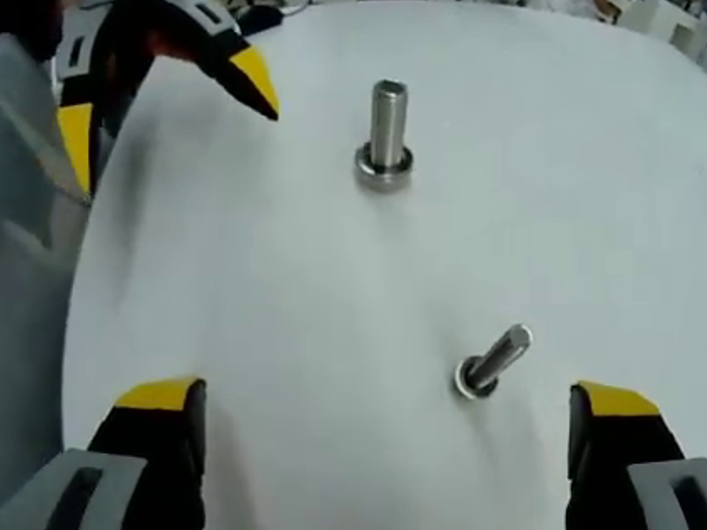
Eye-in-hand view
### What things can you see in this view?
Two metal bolts, a white table, yellow-tipped black gripper fingers

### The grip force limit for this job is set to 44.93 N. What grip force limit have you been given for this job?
The grip force limit is 44.93 N.

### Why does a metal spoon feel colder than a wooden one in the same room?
Metal conducts heat away from your hand faster than wood does.

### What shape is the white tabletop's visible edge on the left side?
Curved, like a rounded edge

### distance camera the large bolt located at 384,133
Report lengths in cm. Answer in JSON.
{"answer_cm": 19.2}

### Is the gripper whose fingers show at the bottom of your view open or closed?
It is open, with its two fingers well apart.

